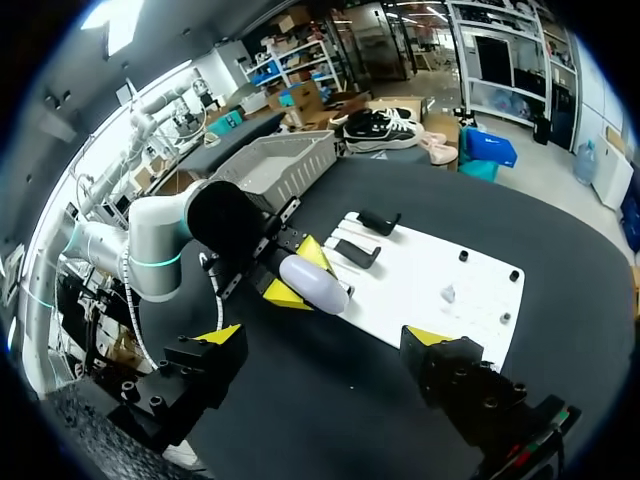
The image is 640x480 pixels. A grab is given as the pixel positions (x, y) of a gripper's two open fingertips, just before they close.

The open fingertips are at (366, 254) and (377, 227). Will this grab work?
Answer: No

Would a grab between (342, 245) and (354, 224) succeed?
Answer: No

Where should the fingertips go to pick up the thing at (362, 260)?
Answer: [[351, 271], [366, 247]]

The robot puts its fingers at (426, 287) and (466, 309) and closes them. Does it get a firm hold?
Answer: Yes

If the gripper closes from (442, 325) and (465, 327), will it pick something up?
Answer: No

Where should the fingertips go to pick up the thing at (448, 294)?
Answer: [[431, 294], [458, 306]]

